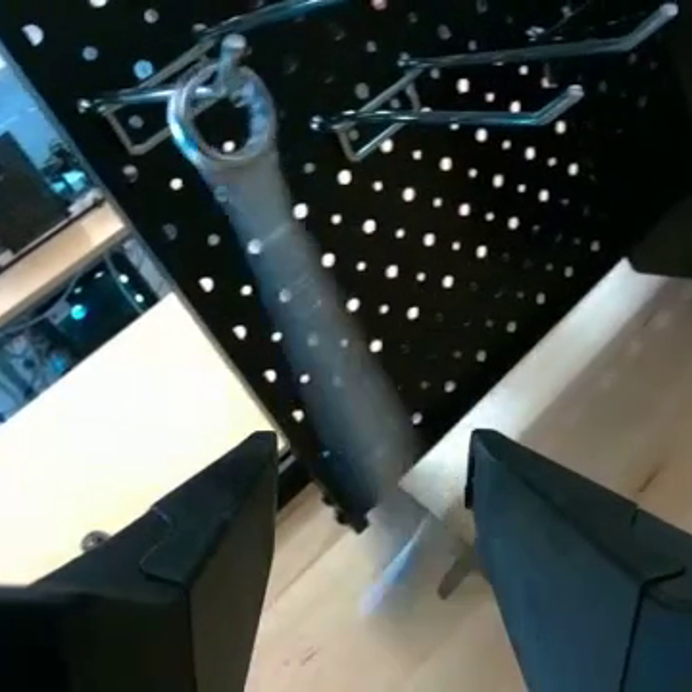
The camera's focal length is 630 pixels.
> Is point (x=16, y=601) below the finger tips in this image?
yes
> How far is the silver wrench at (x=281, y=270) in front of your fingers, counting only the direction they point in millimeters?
144 millimeters
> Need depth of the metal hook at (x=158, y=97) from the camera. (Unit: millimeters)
205 millimeters
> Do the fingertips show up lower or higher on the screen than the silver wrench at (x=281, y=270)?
lower
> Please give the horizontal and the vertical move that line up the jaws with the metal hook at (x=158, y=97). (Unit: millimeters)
left: 66 millimeters / up: 64 millimeters
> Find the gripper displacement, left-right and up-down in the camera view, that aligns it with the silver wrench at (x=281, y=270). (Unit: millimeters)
left: 28 millimeters / up: 2 millimeters
